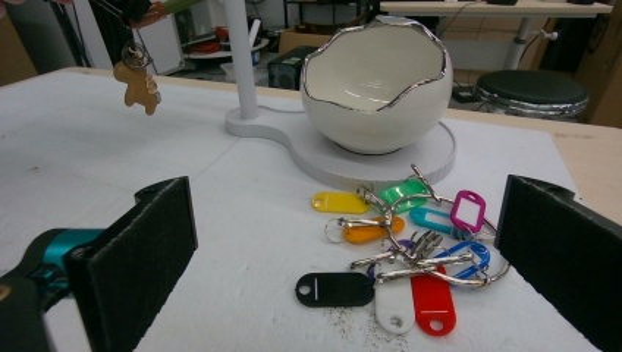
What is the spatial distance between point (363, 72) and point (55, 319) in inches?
12.41

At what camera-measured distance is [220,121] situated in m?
0.396

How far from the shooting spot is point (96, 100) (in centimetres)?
46.8

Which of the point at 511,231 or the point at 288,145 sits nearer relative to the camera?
the point at 511,231

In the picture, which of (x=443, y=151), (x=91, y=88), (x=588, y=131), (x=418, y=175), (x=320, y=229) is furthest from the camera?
(x=91, y=88)

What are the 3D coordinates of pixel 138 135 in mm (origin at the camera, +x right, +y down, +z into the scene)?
(-201, -46, 370)

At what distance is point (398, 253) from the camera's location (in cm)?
20.5

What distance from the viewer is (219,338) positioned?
17.3cm

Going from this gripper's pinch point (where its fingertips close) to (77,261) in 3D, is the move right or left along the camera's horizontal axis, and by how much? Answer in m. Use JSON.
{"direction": "left", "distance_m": 0.047}

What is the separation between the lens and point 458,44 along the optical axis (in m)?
2.136

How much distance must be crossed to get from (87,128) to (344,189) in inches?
13.14

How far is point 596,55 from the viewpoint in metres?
1.793

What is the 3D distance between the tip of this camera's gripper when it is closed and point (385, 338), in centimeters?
10.5

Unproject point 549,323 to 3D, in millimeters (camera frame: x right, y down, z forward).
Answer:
(132, 82, 176)

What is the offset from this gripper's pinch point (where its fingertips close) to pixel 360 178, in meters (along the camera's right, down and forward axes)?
(0.033, -0.004, 0.156)

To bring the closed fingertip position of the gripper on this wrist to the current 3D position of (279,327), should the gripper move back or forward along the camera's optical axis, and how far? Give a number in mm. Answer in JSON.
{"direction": "forward", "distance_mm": 65}

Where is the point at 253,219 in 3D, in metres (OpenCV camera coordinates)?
(-0.045, 0.034, 0.249)

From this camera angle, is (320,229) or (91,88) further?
(91,88)

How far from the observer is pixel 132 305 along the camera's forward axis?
0.063 m

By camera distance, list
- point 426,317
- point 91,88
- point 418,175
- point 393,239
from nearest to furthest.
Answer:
point 426,317, point 393,239, point 418,175, point 91,88

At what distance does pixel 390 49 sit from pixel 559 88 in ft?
3.194

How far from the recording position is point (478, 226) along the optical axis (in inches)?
8.55

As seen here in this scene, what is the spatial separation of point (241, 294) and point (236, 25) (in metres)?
0.258

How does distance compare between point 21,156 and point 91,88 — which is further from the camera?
point 91,88

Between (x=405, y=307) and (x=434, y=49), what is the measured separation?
0.213 meters

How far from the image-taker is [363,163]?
285 mm

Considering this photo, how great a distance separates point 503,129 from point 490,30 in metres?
2.089
